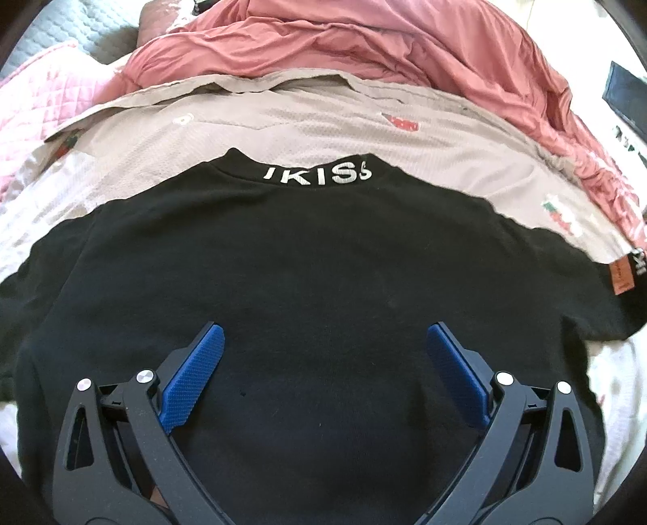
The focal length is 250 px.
[request] Give me the depth of the point at (262, 158).
A: 18.3 inches
B: 8.8 inches
[reply] B
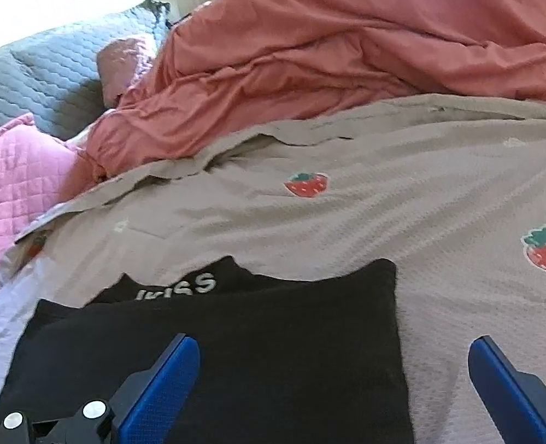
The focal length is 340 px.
[request] Give me the depth of the point at (273, 7).
A: 19.5 inches
B: 12.2 inches
[reply] A
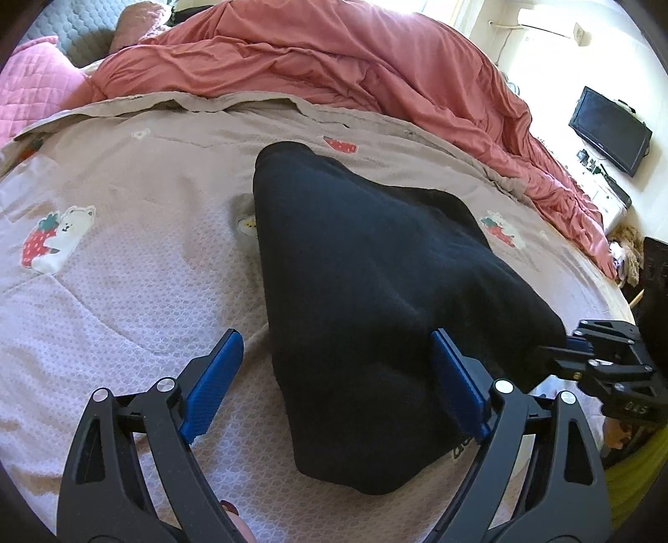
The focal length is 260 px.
[request] Give me the depth of the point at (360, 326).
A: 2.0 inches
B: 1.0 inches
C: 3.7 inches
[reply] C
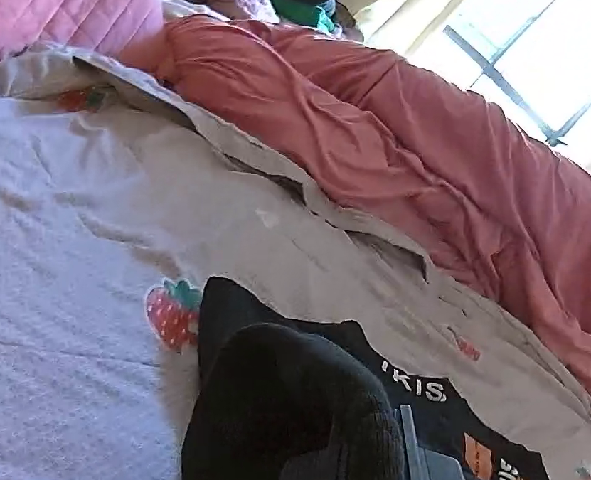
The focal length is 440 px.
[request] Give me the depth of the point at (61, 298).
A: 9.4 inches
B: 19.4 inches
[reply] A
